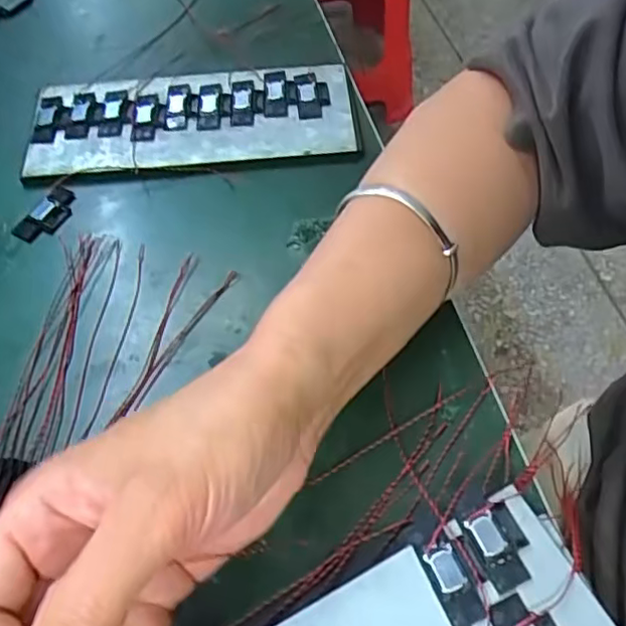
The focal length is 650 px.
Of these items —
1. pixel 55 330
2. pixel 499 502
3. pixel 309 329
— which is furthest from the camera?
pixel 55 330

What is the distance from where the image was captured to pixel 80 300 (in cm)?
33.9

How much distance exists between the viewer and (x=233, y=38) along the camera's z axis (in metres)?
0.44

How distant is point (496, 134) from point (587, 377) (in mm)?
927

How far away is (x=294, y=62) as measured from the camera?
43.1 centimetres

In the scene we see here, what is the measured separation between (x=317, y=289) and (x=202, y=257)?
12.8 centimetres

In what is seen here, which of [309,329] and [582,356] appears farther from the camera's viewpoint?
[582,356]

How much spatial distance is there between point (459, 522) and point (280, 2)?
38.9cm

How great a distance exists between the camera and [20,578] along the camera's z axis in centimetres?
18.9

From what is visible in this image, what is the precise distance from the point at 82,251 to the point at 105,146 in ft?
0.24

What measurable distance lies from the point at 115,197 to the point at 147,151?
36 mm

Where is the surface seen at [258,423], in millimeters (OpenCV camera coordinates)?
(-17, 35, 204)

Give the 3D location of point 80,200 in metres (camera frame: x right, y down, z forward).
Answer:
(-0.137, -0.066, 0.379)

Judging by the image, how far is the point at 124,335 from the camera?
327 millimetres

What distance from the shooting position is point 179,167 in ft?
1.25

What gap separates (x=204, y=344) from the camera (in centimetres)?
32.2

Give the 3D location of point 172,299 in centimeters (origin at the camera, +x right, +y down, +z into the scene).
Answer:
(-7.4, -0.7, 33.9)

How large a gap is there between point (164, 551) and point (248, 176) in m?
0.25

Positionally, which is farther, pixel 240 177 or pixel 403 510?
pixel 240 177

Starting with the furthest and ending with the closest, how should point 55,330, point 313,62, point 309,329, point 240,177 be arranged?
point 313,62
point 240,177
point 55,330
point 309,329

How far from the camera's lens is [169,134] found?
0.40 m

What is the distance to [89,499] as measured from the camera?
194 millimetres

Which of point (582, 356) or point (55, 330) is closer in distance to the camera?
point (55, 330)
